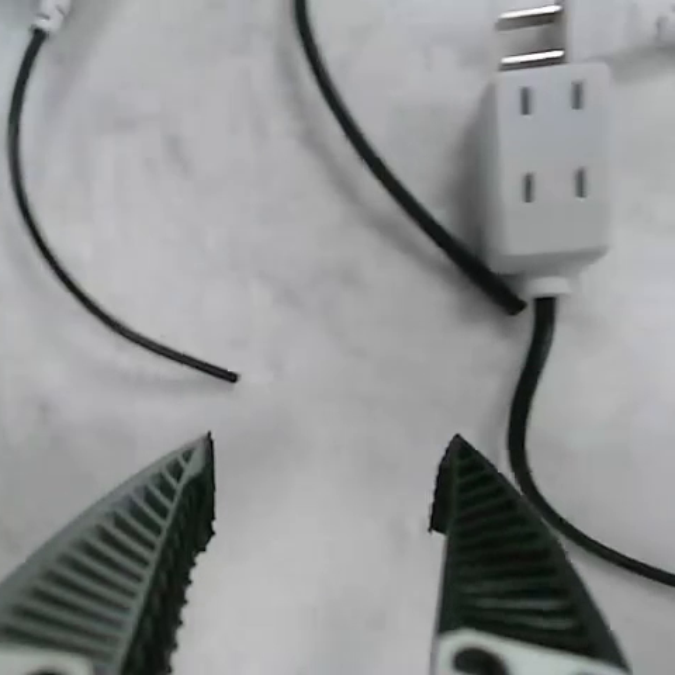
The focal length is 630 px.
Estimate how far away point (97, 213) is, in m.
0.197
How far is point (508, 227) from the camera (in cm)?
16.1
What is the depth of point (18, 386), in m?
0.199
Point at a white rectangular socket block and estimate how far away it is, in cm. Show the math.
Position in the image: (546, 116)
Opposite edges: (546, 66), (546, 277)
Size in the image = 277 - 66 = 211 px
True size: about 5.3 cm
Distance from the camera = focal length * true size / size in the image = 630 * 5.3 / 211 = 15.8 cm
